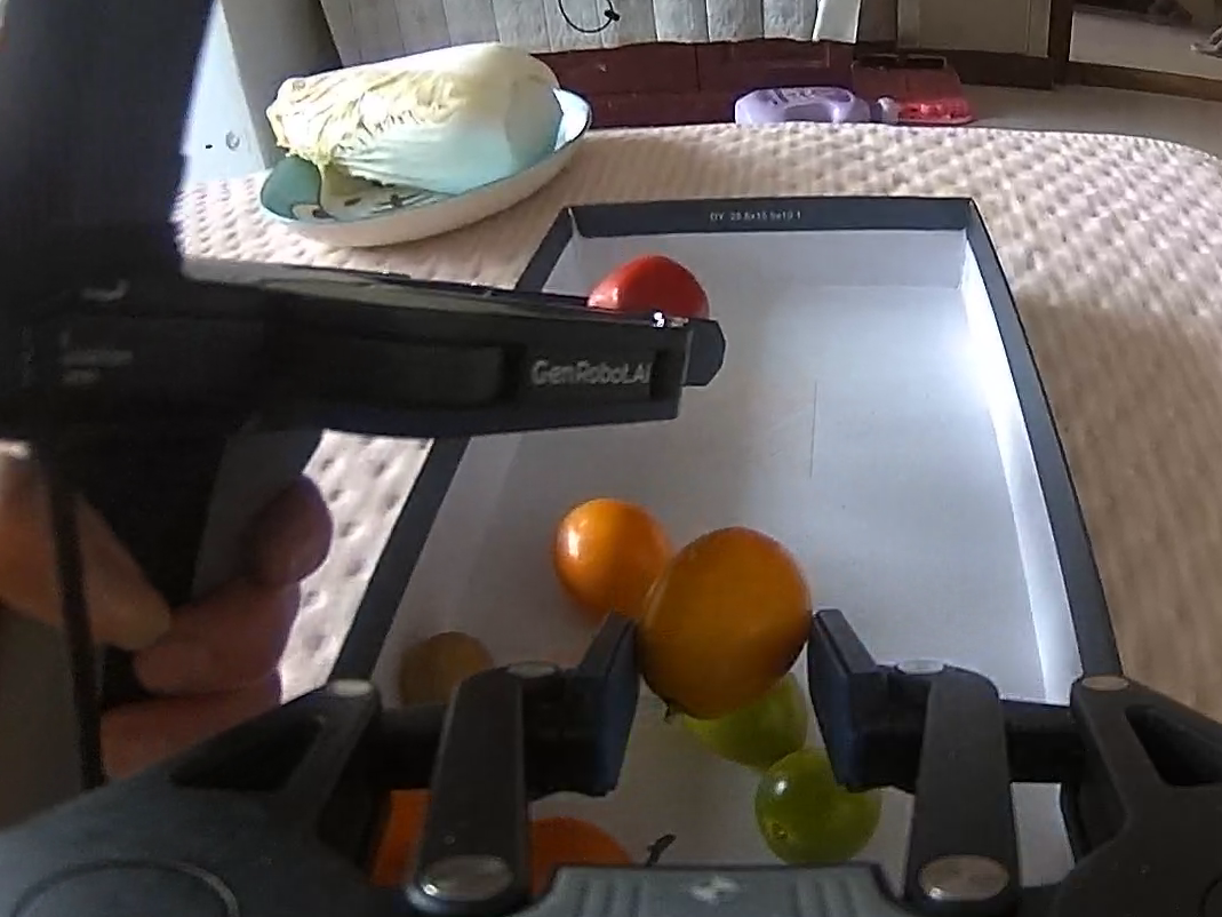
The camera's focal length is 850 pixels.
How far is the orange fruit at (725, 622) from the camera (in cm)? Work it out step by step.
Physical span ≈ 3.2 cm
Opposite edges: (671, 703), (778, 543)
Span in pixels = √((778 - 671)² + (703 - 543)²) = 192 px
Distance = focal length × physical span / span in pixels = 850 × 3.2 / 192 = 14.2 cm
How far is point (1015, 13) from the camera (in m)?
1.873
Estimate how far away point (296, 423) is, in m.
0.125
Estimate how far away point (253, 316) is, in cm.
11.7
